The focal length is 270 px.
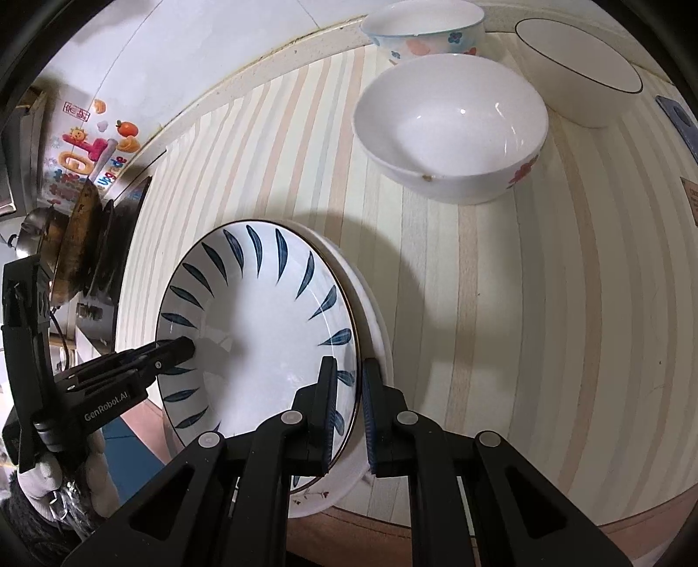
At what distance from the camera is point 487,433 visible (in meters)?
0.063

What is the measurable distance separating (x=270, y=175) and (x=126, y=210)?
1.633 feet

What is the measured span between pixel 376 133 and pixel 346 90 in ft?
0.450

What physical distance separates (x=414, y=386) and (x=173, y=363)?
169 millimetres

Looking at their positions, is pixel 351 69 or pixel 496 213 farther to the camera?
pixel 351 69

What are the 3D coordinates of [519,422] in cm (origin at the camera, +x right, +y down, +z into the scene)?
(10.0, 7.4, 12.1)

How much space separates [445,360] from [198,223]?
0.299 m

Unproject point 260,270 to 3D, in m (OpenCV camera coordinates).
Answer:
(-0.059, -0.018, 0.174)

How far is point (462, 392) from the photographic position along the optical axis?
0.460 feet

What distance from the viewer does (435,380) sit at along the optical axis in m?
0.149

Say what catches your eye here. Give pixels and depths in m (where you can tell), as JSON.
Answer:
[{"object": "dotted bowl", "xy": [418, 31]}, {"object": "leaf plate", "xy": [261, 322], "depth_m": 0.178}, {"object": "pan", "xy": [78, 244]}, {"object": "red flower", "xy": [522, 172]}, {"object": "dark-rimmed white bowl", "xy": [580, 73]}, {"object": "flowered plate", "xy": [374, 340], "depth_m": 0.120}]

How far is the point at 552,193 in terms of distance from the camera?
13.1 centimetres

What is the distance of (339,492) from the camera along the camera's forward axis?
0.368 ft

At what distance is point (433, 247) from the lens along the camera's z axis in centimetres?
16.2

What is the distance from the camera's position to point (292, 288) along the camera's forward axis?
0.164 m

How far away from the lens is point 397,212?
177 mm

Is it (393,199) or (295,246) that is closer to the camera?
(295,246)

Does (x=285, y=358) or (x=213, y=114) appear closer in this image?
(x=285, y=358)
